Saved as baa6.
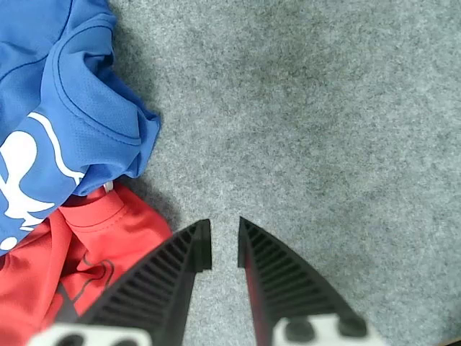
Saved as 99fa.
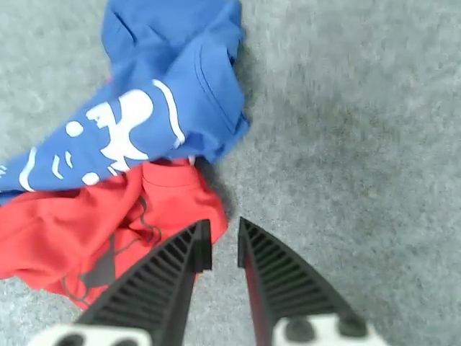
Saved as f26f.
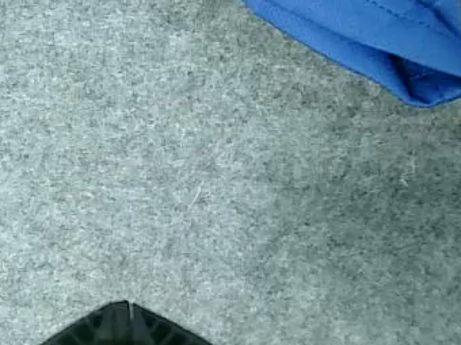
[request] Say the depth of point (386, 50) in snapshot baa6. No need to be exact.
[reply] Approx. 23 cm
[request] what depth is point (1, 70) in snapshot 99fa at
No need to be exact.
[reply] Approx. 31 cm
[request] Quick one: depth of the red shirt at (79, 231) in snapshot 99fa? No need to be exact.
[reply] Approx. 23 cm
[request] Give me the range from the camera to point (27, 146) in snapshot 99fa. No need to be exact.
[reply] Approx. 30 cm
